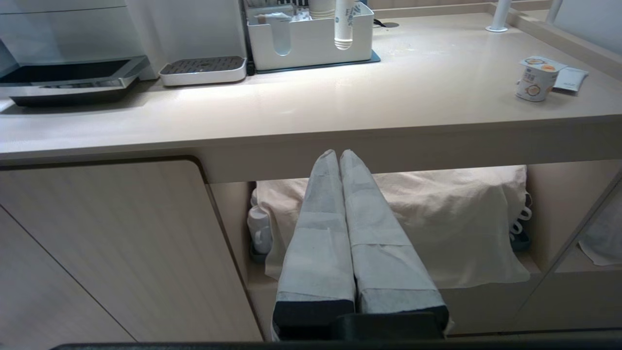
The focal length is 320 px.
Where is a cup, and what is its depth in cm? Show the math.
Pixel: (535, 80)
Endpoints: (531, 101), (546, 58)
Size in the image = √((546 - 531)² + (101 - 58)²) = 46 px
Physical size ≈ 7.7 cm
Depth = focal length × physical size / size in the image = 320 × 7.7 / 46 = 53.6 cm
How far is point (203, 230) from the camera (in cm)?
67.9
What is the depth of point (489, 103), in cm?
57.7
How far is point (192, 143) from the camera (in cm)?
54.0
